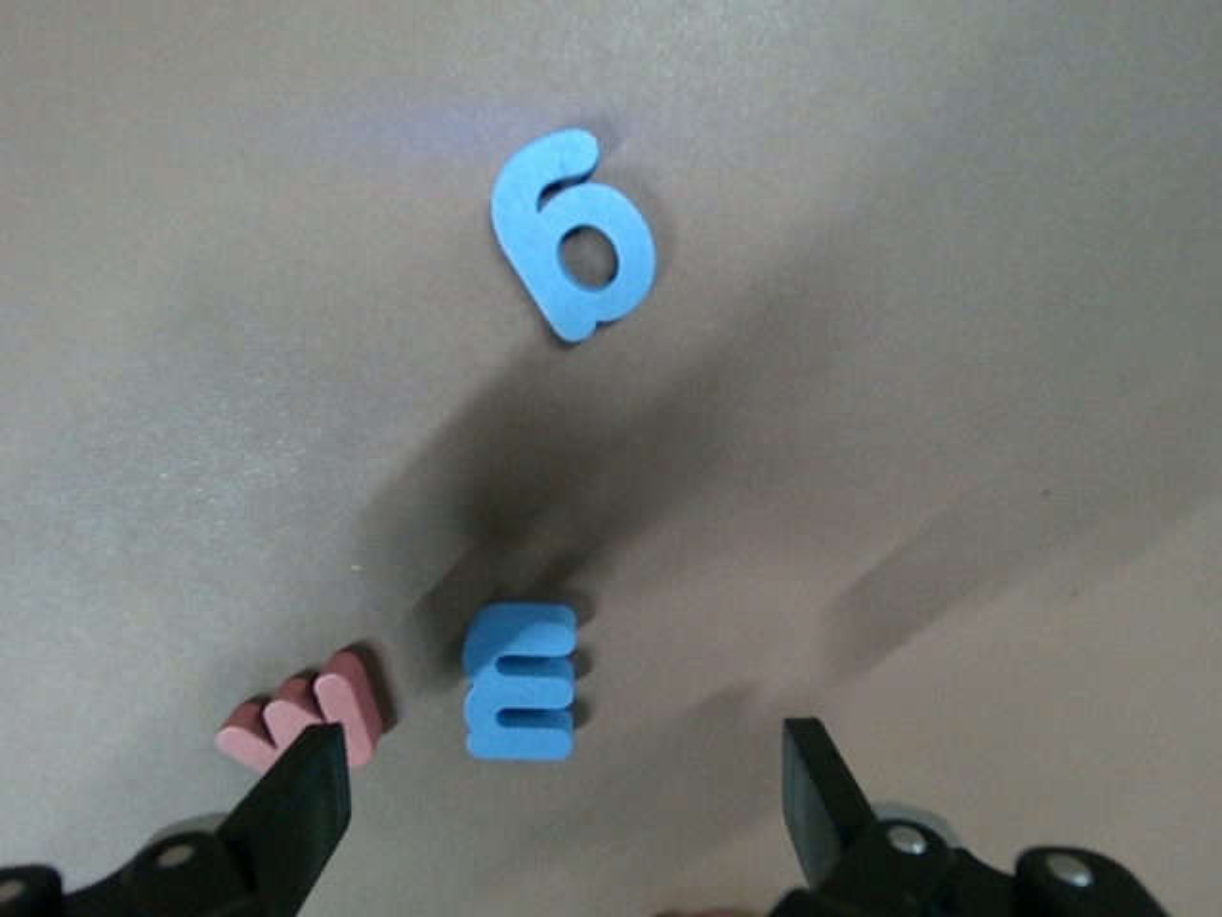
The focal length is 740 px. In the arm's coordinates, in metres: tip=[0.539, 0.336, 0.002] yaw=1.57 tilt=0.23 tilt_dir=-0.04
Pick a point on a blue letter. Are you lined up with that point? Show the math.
Blue letter: at (531, 230)
Where the gripper would land: (566, 730)
Offset right in the image: about -0.003 m
Offset up in the image: about 0.106 m
Image right, in the arm's axes = (cos(yaw), sin(yaw)) = (cos(1.57), sin(1.57)) = (0.001, 1.000)
Image up, in the arm's axes = (-sin(yaw), cos(yaw)) = (-1.000, 0.001)
Move = offset right * image right + offset up * image up = -0.003 * (0.001, 1.000) + 0.106 * (-1.000, 0.001) = (-0.106, -0.003) m
New position = tip + move = (0.539, 0.336) + (-0.106, -0.003) = (0.433, 0.333) m
Length of the move = sqrt((-0.106)^2 + (-0.003)^2) = 0.106 m
Lined up (within 0.02 m)? 0.106 >= 0.02, so no
